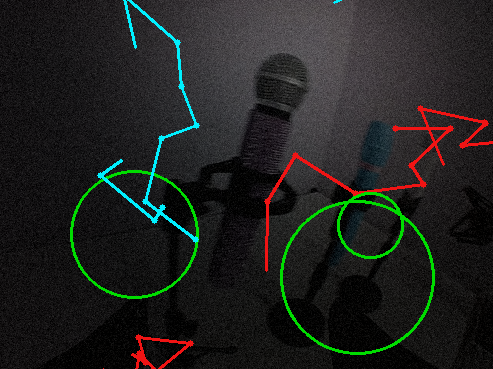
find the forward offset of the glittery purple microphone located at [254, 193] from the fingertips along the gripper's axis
About 14.4 centimeters
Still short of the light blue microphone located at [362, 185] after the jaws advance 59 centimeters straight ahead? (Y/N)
N
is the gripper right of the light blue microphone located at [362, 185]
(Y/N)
N
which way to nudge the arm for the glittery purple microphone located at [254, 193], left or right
Right
